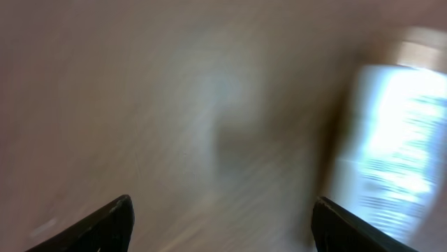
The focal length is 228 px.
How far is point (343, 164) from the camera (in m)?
0.172
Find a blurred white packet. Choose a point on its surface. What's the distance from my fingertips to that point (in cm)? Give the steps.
Where the fingertips would meet: at (220, 208), depth ≈ 9.5 cm
Blurred white packet: at (391, 146), depth ≈ 16.0 cm
Ahead = object depth − fingertip depth = 16.0 − 9.5 = 6.5 cm
Right of the fingertips ≈ 12.1 cm
Down from the fingertips ≈ -1.9 cm
Total distance = √(ahead² + right² + down²) = √(6.5² + 12.1² + (-1.9)²) = 13.9 cm
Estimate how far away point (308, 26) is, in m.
0.187
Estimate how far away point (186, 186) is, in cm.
22.0
